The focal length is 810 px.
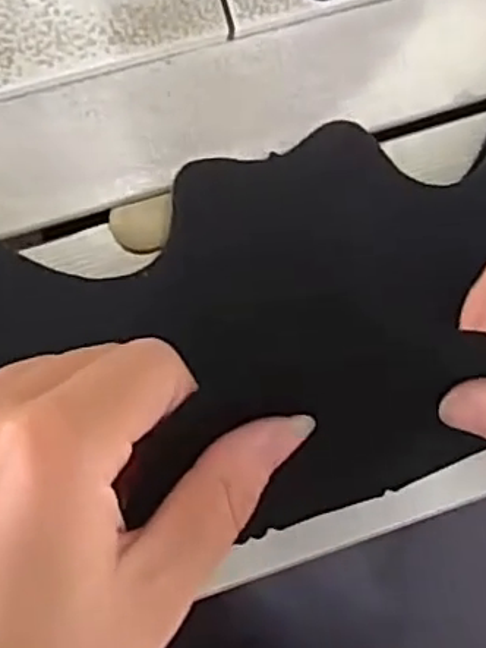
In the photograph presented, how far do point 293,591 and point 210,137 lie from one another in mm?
237

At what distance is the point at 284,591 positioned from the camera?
0.395 meters

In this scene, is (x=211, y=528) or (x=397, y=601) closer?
(x=211, y=528)

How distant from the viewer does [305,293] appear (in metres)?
0.233

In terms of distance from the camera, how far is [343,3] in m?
0.247

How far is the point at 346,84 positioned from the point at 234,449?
12.5cm

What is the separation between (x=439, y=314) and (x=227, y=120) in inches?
3.44

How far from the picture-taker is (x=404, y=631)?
38.2 centimetres

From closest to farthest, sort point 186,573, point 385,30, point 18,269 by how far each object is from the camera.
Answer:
point 186,573, point 18,269, point 385,30

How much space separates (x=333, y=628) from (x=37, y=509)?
0.262 metres

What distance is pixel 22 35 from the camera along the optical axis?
232 millimetres

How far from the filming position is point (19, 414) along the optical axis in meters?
0.167

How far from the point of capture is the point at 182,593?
18.5cm

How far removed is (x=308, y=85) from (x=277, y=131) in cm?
1.8

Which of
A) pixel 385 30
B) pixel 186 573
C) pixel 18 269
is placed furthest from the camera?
pixel 385 30

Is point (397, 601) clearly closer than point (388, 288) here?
No

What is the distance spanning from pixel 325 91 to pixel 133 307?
0.092 m

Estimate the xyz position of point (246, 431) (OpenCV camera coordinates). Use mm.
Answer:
(1, 26, 202)

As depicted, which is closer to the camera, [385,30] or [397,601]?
[385,30]

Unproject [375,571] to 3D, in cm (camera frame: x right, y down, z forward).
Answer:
(6.1, 11.4, 38.1)

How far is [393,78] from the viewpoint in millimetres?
258

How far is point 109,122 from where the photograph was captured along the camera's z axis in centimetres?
24.5

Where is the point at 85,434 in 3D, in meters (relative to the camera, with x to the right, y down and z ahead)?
(-0.032, 0.022, 0.165)
